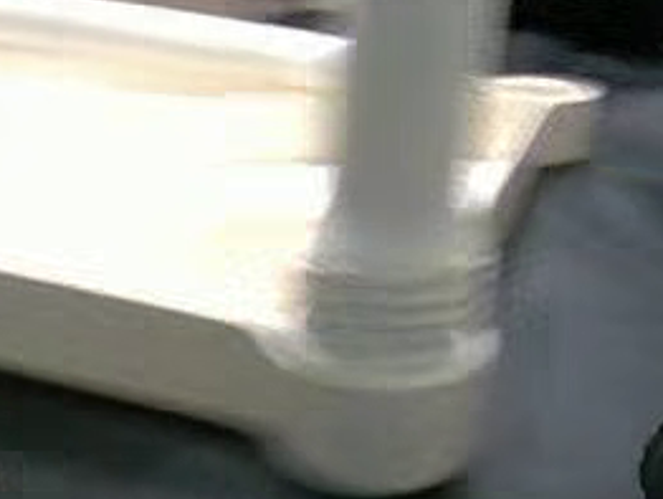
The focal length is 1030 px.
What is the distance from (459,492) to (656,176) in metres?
0.323

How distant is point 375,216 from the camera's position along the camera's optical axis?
0.249 metres

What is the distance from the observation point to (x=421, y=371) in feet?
0.815

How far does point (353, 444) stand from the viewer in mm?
255

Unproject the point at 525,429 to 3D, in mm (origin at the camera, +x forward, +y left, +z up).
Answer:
(305, -56, -53)

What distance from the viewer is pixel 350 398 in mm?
252

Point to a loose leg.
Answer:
(84, 16)

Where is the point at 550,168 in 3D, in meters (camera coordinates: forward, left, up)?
(0.555, -0.112, 0.040)

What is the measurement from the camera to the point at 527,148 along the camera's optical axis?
0.486m

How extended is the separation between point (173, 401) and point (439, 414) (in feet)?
0.265

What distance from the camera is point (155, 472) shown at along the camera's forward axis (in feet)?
0.880

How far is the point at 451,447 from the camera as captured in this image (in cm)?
25.5

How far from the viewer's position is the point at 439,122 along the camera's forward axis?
0.241 metres
